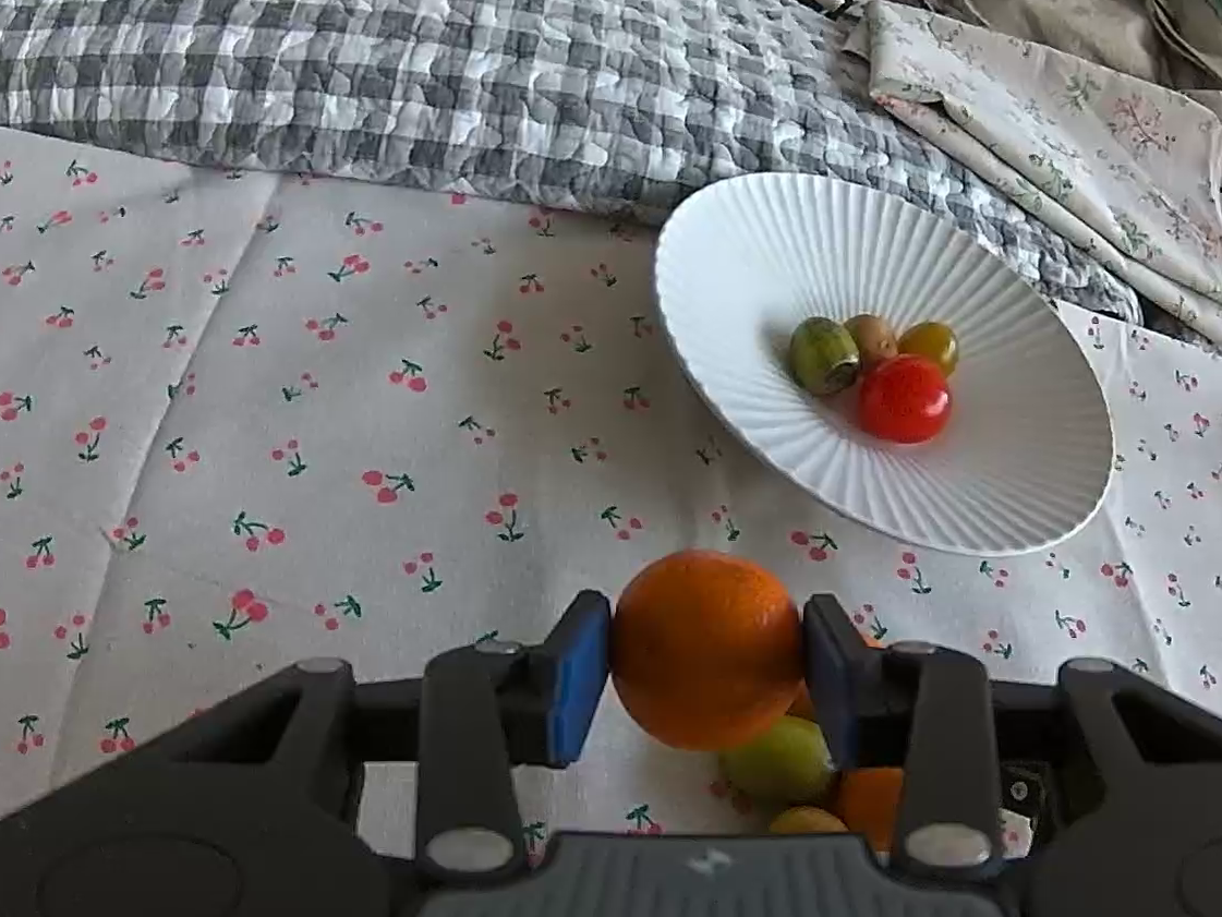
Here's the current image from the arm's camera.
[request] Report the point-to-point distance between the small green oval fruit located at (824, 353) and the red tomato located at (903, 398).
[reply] Around 3.7 cm, point to point.
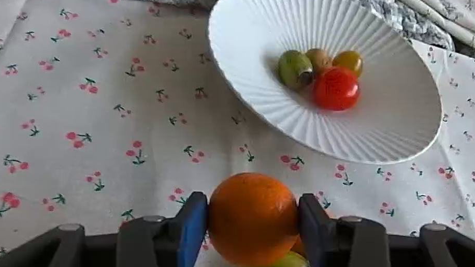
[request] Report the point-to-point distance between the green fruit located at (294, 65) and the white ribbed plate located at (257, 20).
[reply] Around 6.0 cm, point to point.
